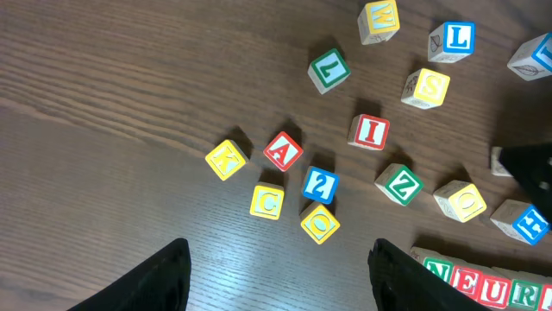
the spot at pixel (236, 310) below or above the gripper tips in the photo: Below.
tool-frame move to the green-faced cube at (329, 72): 0.05 m right, 0.03 m up, 0.21 m forward.
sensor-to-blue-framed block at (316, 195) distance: 0.28 m.
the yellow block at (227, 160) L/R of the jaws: Left.
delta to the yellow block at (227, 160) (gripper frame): 0.05 m left, 0.05 m down, 0.18 m forward.
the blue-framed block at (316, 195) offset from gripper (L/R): 0.04 m right.
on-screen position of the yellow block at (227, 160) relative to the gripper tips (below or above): Above.
